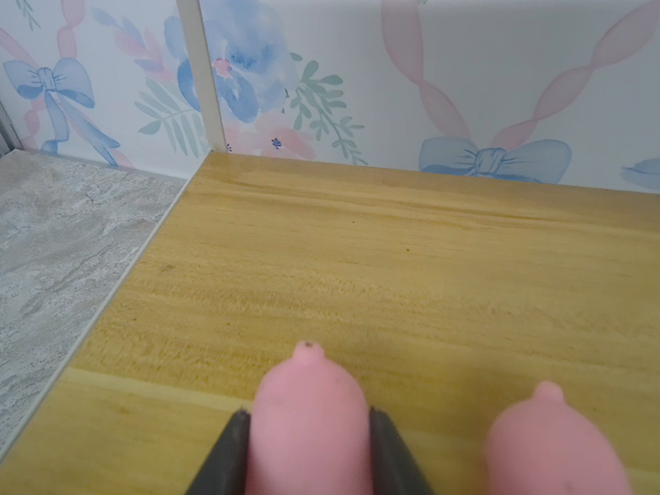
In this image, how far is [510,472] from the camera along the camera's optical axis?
0.093 m

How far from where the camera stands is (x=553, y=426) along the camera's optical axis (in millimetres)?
97

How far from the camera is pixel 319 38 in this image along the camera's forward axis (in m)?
0.360

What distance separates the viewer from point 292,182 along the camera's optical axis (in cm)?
20.5

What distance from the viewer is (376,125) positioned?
403 mm

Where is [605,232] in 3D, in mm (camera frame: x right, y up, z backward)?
(131, 8, -185)

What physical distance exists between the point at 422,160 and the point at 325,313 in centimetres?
31.2

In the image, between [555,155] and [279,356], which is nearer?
[279,356]

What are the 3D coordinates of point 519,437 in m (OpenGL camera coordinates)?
(0.046, -0.044, -0.098)

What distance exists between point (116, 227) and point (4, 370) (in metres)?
0.168

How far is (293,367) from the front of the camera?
3.60 inches

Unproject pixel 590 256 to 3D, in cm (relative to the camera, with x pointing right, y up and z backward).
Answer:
(11.5, -0.3, -17.3)

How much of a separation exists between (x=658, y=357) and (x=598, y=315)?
20 millimetres

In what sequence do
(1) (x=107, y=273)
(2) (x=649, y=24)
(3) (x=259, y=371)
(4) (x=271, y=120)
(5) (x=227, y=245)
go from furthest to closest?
(4) (x=271, y=120), (1) (x=107, y=273), (2) (x=649, y=24), (5) (x=227, y=245), (3) (x=259, y=371)

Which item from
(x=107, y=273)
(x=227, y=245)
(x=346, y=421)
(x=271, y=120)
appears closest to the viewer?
(x=346, y=421)

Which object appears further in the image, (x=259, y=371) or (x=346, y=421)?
(x=259, y=371)

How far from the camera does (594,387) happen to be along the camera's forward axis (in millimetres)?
131

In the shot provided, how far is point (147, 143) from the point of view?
495mm

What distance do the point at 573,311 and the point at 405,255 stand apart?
0.218 feet

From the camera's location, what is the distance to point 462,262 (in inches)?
6.57

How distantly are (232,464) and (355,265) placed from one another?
3.87 inches

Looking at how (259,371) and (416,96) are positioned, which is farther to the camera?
(416,96)

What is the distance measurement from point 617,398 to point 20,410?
36.6cm
